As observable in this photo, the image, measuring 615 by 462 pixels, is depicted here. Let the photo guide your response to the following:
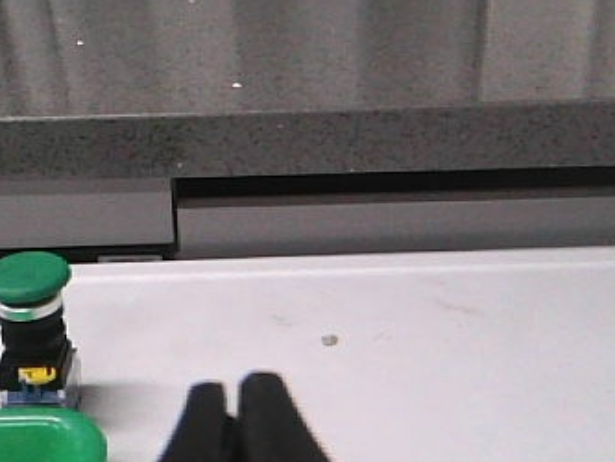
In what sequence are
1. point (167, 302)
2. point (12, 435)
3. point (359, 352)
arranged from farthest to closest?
1. point (167, 302)
2. point (359, 352)
3. point (12, 435)

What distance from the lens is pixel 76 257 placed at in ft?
1.851

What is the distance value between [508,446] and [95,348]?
211 millimetres

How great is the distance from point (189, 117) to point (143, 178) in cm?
4.7

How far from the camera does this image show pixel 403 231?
57.1cm

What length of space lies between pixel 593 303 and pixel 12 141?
1.112 ft

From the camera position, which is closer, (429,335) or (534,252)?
(429,335)

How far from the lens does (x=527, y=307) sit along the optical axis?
1.701 ft

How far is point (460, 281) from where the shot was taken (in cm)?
54.2

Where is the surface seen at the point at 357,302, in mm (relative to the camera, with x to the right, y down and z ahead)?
(28, 40, 520)

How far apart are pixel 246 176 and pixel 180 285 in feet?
0.260

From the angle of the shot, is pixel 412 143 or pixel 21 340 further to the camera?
pixel 412 143

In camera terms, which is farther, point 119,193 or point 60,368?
point 119,193

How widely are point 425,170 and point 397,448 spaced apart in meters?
0.182

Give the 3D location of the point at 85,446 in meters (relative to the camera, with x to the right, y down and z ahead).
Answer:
(-0.090, 0.088, 0.369)

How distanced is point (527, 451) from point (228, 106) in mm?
244

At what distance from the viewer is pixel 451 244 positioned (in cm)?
57.7

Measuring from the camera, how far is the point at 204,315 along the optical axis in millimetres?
504

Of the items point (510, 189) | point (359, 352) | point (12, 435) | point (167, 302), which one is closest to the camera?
point (12, 435)

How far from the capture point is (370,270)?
55.2 cm

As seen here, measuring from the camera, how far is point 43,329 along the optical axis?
1.283 ft

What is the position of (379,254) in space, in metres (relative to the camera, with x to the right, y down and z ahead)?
(0.044, 0.014, 0.572)

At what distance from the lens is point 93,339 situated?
48.2cm
